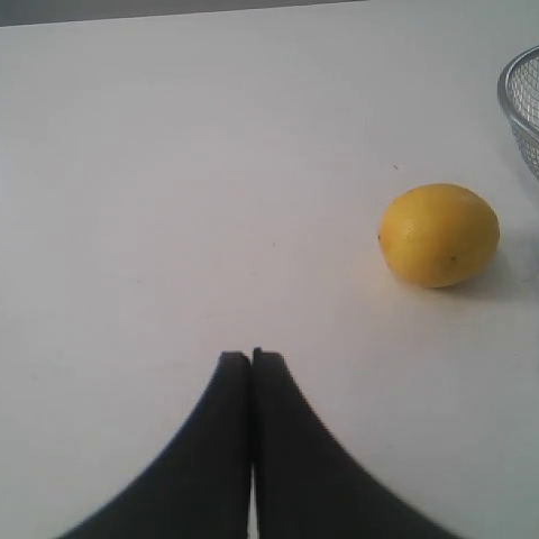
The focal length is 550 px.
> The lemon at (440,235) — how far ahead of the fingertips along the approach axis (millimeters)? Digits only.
157
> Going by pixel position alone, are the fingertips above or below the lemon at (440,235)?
below
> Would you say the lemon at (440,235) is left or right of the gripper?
right
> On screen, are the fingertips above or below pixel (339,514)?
above
